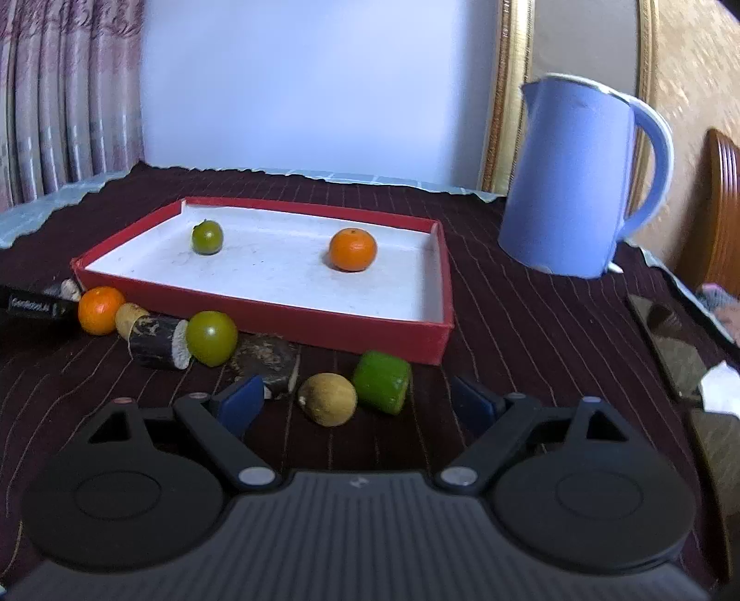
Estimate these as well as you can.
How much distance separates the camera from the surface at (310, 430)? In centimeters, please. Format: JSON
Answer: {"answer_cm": 16.5}
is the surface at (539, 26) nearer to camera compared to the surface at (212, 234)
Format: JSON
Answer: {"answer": false}
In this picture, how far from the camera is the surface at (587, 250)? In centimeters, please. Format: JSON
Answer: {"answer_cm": 32.6}
